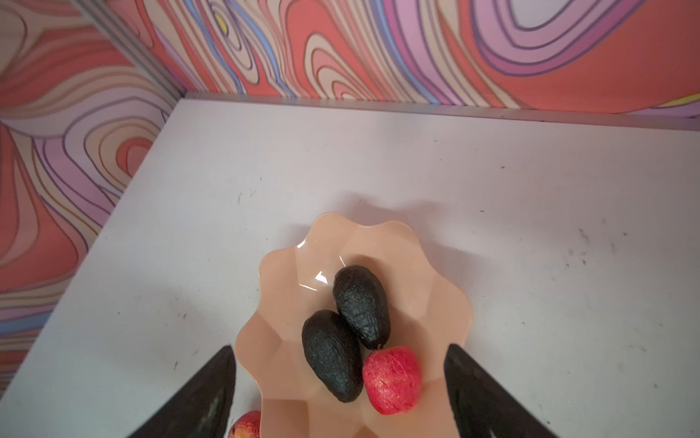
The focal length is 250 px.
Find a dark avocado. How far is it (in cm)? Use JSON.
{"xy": [358, 289], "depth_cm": 28.0}
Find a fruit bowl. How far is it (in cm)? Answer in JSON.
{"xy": [428, 304], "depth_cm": 27.7}
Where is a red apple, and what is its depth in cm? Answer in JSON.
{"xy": [392, 377], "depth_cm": 23.5}
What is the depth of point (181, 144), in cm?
55.9
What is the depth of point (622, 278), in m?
0.268
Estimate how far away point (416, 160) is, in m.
0.388
